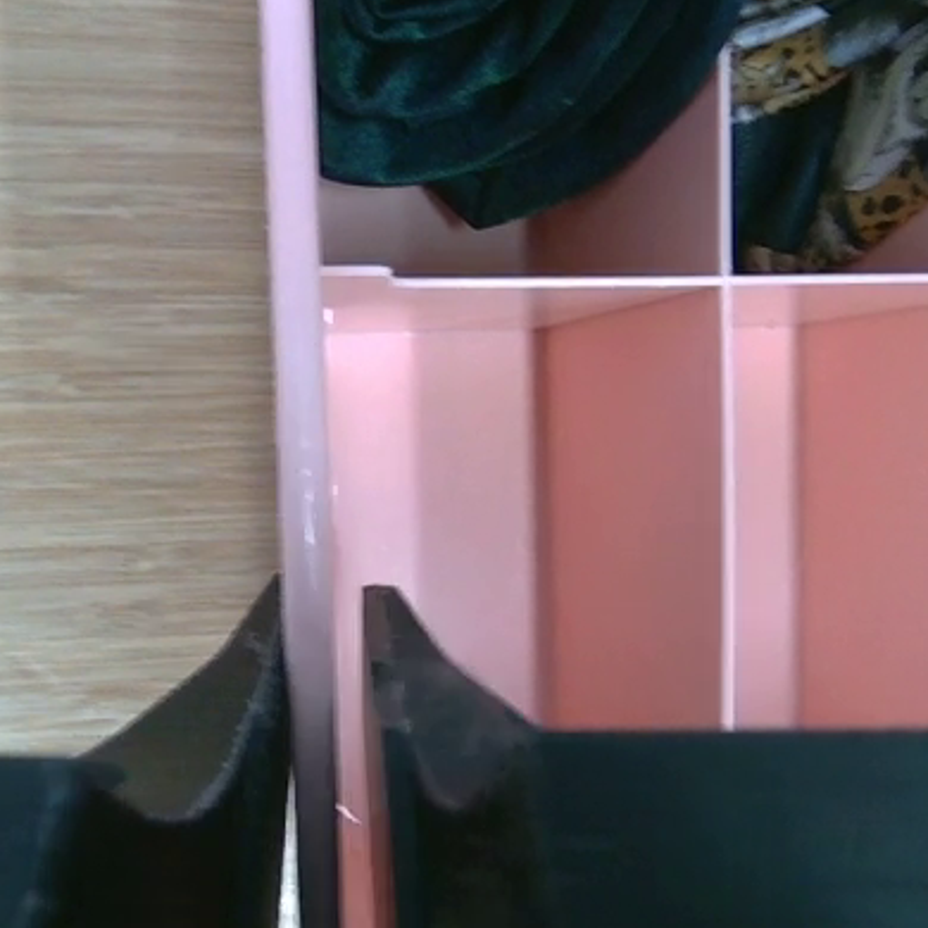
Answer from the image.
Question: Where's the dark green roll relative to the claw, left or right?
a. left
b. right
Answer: b

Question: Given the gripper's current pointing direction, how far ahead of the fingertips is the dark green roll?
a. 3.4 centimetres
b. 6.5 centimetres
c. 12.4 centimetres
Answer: b

